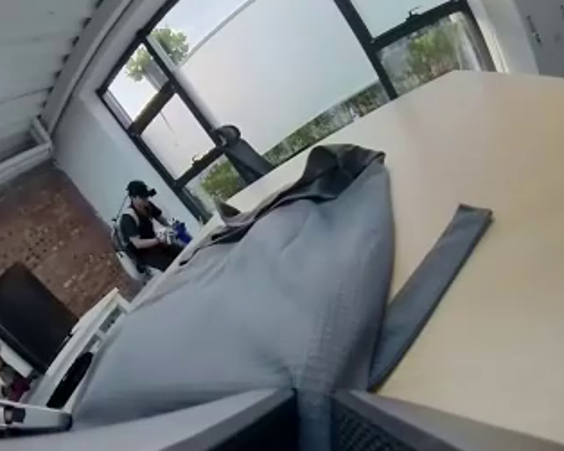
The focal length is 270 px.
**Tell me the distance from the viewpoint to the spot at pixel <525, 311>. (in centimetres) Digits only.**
8.7

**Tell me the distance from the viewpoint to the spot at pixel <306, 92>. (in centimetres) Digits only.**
236.9

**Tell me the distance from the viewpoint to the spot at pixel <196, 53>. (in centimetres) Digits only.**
241.9

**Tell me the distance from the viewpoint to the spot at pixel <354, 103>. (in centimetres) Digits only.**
230.5

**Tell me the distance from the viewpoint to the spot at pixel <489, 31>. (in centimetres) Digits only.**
145.7

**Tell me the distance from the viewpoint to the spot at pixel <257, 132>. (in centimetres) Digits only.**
268.0

